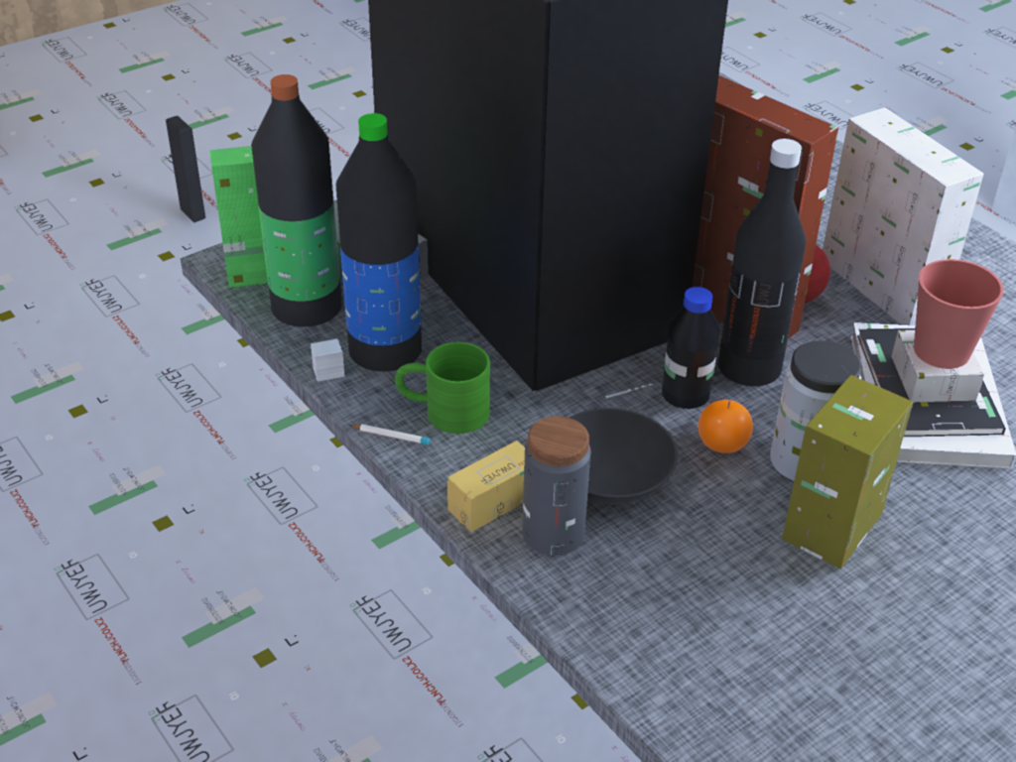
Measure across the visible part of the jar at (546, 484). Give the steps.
True size ≈ 6.2 cm
Opposite edges: (524, 484), (587, 486)
Apparent size = √((587 − 524)² + (486 − 484)²) = 63 px
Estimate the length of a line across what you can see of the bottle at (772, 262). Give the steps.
True size ≈ 7.5 cm
Opposite edges: (733, 256), (801, 268)
Apparent size = √((801 − 733)² + (268 − 256)²) = 69 px
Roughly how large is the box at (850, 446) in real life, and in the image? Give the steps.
True size ≈ 18.7 cm
Opposite edges: (819, 558), (868, 382)
Apparent size = √((868 − 819)² + (558 − 382)²) = 183 px
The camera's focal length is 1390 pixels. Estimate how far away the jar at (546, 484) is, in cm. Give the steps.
Depth = focal length × true size / apparent size = 1390 × 6.2 / 63 = 136.8 cm
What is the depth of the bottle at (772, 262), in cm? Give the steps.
Depth = focal length × true size / apparent size = 1390 × 7.5 / 69 = 151.1 cm
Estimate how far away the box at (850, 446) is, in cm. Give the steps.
Depth = focal length × true size / apparent size = 1390 × 18.7 / 183 = 142.0 cm
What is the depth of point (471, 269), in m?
1.650
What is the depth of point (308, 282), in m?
1.650
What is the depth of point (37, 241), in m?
3.186
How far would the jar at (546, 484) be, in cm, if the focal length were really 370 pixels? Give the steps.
Depth = focal length × true size / apparent size = 370 × 6.2 / 63 = 36.4 cm
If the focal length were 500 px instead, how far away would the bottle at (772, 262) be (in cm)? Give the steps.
Depth = focal length × true size / apparent size = 500 × 7.5 / 69 = 54.3 cm
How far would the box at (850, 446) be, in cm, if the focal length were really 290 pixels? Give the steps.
Depth = focal length × true size / apparent size = 290 × 18.7 / 183 = 29.6 cm
